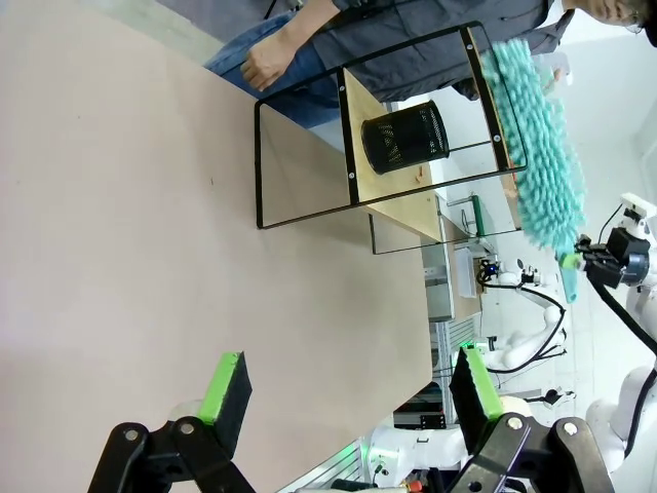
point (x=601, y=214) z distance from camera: 293.4 centimetres.
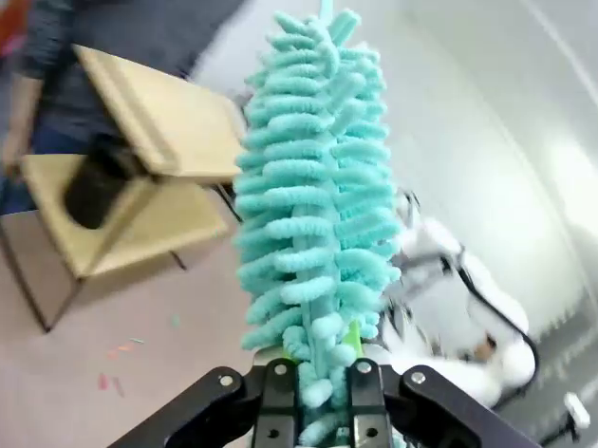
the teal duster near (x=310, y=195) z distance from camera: 12.0 centimetres.
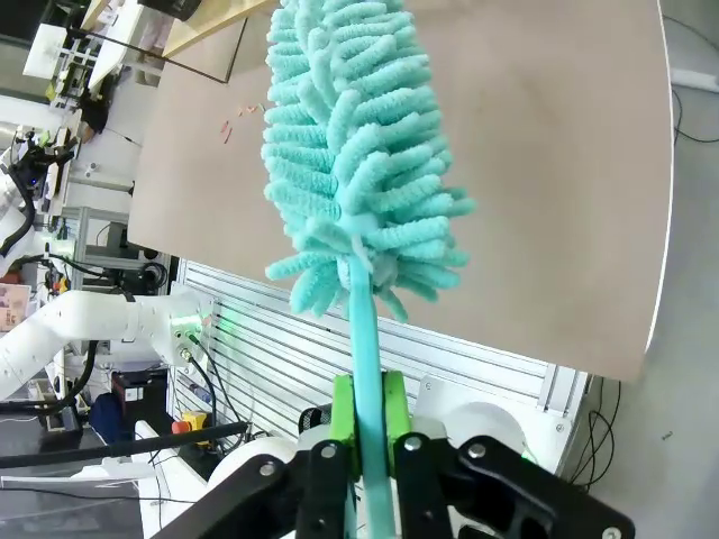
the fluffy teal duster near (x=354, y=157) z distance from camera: 14.3 centimetres.
